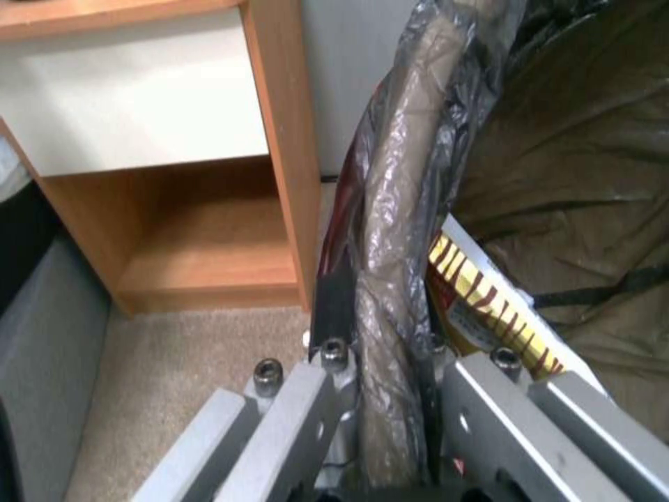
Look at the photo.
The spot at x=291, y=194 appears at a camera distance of 52 cm.
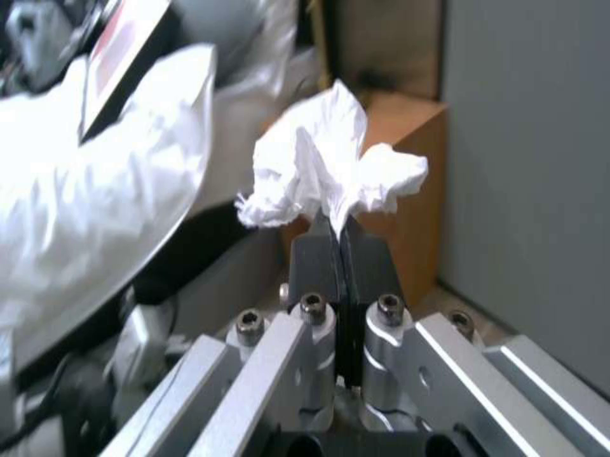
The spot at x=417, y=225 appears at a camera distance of 76 cm.
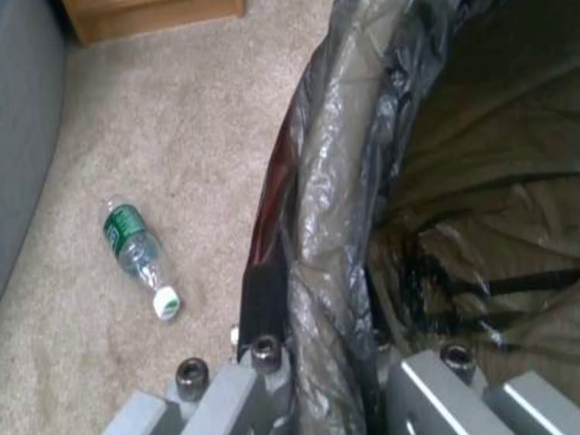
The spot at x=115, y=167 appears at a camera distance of 72 cm.
